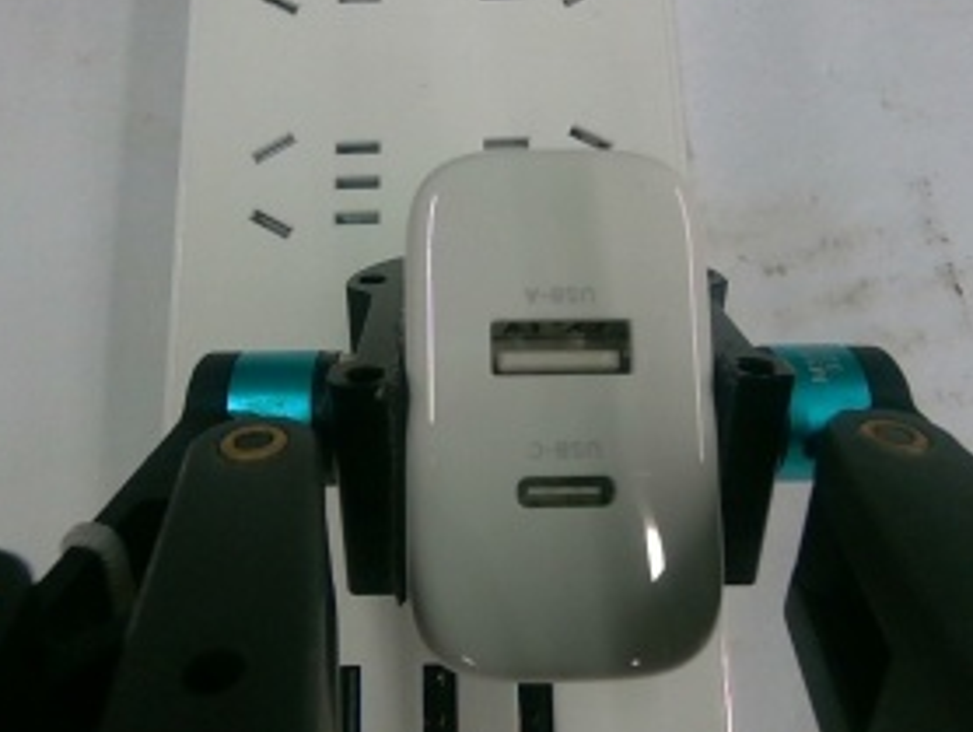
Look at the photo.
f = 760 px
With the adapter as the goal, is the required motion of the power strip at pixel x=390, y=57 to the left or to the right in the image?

right

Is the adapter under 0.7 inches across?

nope

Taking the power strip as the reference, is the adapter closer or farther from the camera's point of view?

closer

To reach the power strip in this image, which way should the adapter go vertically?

up

